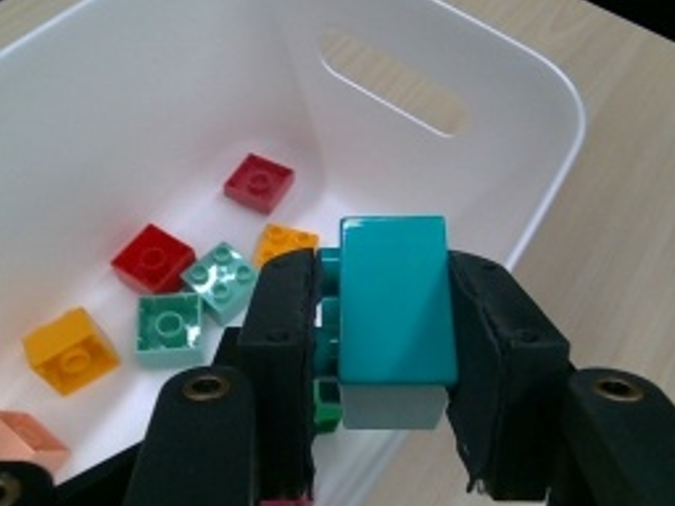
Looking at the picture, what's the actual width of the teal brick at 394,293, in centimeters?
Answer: Approximately 1.7 centimeters
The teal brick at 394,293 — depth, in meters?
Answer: Approximately 0.090 meters
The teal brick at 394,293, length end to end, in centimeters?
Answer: Approximately 3.6 centimeters
